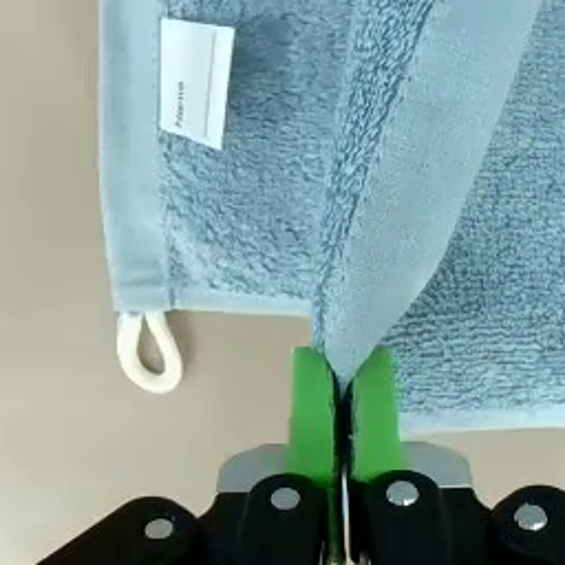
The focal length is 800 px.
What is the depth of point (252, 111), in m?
0.216
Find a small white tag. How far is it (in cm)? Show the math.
Pixel: (197, 49)
Edge pixels: (186, 137), (198, 25)
Apparent span = √((198 − 186)² + (137 − 25)²) = 113 px
Real span ≈ 3.1 cm
Depth = focal length × real span ÷ apparent span = 800 × 3.1 ÷ 113 = 21.9 cm
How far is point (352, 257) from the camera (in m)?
0.149
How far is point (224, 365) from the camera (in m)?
0.244
